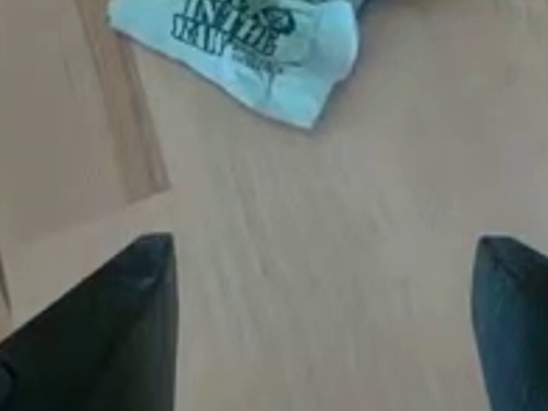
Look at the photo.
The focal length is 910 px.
1. From the camera, how far is pixel x=253, y=194? Answer in a sentence.
The z-distance from the camera to pixel x=253, y=194 is 197 mm.
2. From the camera, how far is pixel x=457, y=306? Answer in a sentence.
The z-distance from the camera to pixel x=457, y=306 is 184 mm.
3. From the camera, how far is pixel x=191, y=110? Answer in a sentence.
The z-distance from the camera to pixel x=191, y=110 is 203 mm.
